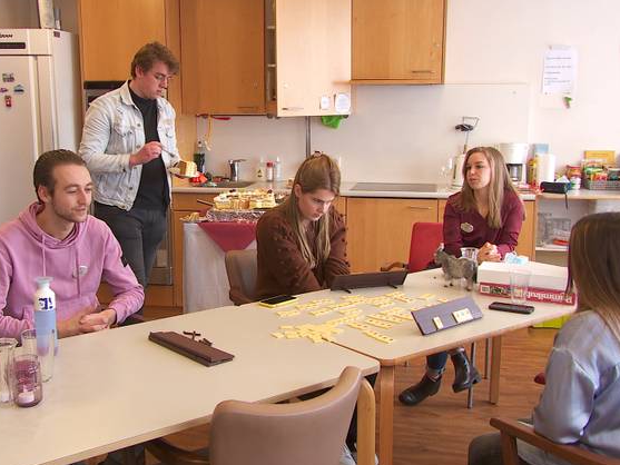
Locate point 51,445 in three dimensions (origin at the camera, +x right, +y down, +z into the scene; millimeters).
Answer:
(-508, 419, 1350)

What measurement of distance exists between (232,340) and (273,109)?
320cm

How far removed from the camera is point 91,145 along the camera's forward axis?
3.38m

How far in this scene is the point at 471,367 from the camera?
3.36 metres

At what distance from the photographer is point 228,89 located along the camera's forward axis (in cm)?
500

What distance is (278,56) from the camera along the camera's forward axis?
175 inches

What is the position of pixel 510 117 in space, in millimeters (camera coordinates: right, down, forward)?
(1425, -819, 4910)

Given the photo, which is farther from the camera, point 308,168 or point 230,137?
point 230,137

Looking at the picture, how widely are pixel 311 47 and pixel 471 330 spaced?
116 inches

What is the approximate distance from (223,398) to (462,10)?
4.03 meters

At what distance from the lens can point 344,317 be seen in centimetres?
222

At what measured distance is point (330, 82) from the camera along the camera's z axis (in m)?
4.77

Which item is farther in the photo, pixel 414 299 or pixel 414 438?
pixel 414 438

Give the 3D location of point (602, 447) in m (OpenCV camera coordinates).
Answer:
(0.68, 0.50, 1.60)

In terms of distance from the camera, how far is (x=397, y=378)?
3623 millimetres

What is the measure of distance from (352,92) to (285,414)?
4029mm

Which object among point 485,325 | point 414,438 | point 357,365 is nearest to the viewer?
point 357,365

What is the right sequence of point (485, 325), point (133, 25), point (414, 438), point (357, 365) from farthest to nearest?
point (133, 25), point (414, 438), point (485, 325), point (357, 365)

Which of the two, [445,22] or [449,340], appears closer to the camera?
[449,340]

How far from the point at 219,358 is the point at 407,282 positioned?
115cm

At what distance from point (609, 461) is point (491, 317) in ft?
2.66

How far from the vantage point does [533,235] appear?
446 cm

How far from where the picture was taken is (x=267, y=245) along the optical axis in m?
2.65
